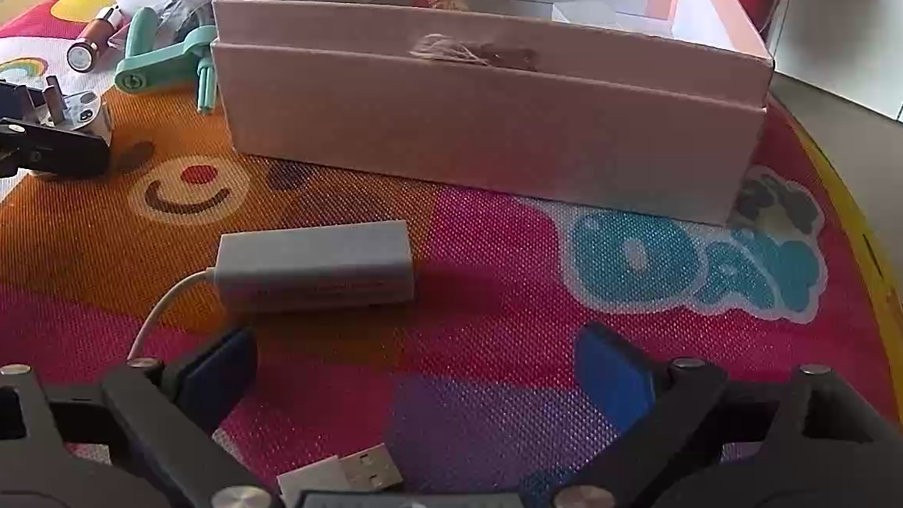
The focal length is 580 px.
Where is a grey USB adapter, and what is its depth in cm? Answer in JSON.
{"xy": [317, 268], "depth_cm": 16.5}
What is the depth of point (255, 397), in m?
0.150
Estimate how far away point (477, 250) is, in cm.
19.4
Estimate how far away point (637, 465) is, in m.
0.063
